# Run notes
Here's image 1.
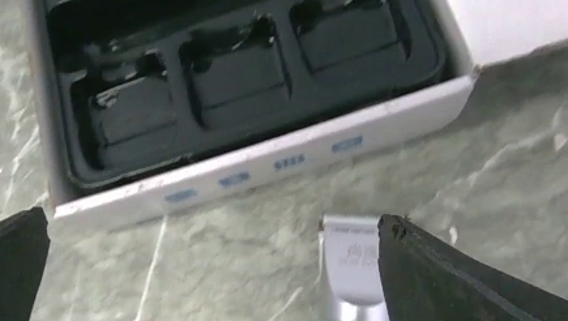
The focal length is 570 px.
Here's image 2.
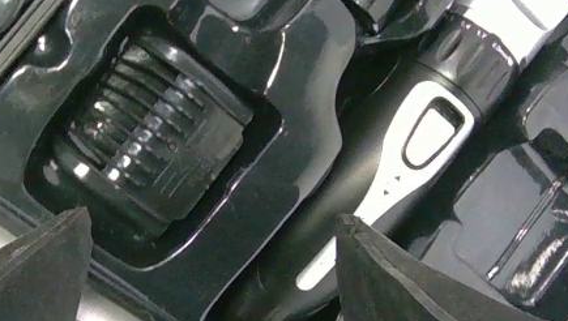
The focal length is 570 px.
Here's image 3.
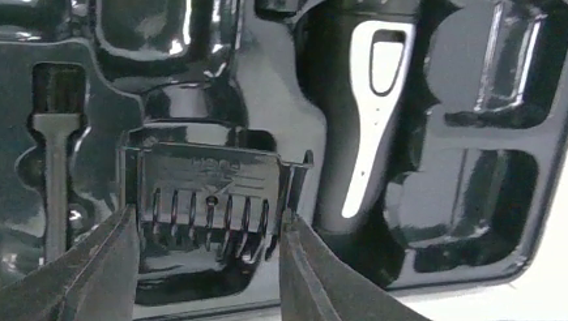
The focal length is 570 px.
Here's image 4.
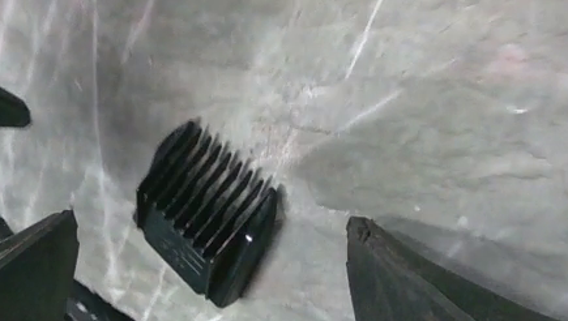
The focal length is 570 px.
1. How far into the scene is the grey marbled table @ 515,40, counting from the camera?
13 centimetres
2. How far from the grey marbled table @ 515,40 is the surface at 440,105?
2 centimetres
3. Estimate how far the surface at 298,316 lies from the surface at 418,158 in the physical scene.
7 centimetres
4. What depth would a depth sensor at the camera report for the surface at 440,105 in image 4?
14 centimetres
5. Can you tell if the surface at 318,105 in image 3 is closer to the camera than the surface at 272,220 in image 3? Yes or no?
no
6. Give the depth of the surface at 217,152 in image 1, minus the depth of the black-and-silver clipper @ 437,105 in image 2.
9 centimetres
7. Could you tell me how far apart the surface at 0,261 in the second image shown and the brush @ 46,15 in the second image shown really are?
7 centimetres
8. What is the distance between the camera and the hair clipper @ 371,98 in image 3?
20 centimetres
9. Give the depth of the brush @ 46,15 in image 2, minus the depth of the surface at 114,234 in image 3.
2 centimetres
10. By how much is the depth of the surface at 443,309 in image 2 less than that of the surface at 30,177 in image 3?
7 centimetres
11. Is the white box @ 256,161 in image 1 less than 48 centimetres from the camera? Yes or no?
yes
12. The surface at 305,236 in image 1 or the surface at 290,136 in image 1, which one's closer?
the surface at 290,136 in image 1
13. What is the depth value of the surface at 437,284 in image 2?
10 centimetres
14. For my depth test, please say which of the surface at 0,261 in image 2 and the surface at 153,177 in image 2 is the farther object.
the surface at 153,177 in image 2
